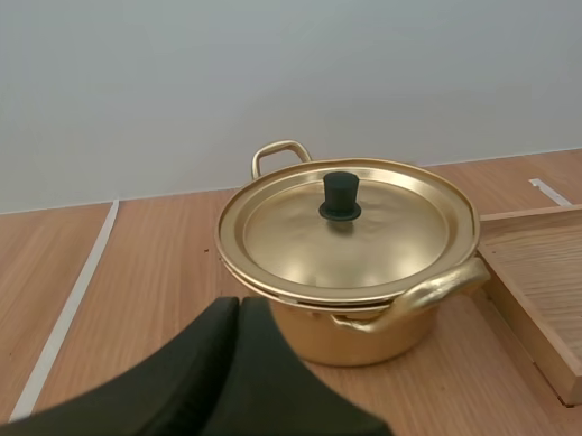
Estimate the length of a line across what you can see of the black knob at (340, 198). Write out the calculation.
Physical size ~ 3.1 cm
Edge pixels: (340, 172), (340, 221)
Size in pixels = 221 - 172 = 49 px
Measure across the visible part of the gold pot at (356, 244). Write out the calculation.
Physical size ~ 18.7 cm
Edge pixels: (266, 145), (429, 329)
Size in pixels = sqrt((429 - 266)**2 + (329 - 145)**2) = 246 px
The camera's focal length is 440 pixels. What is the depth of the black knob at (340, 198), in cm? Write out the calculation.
Distance = focal length * physical size / size in pixels = 440 * 3.1 / 49 = 27.8 cm
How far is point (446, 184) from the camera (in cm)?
30.9
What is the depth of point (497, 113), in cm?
48.0
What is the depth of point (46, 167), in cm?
46.0
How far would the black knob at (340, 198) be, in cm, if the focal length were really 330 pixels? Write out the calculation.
Distance = focal length * physical size / size in pixels = 330 * 3.1 / 49 = 20.9 cm
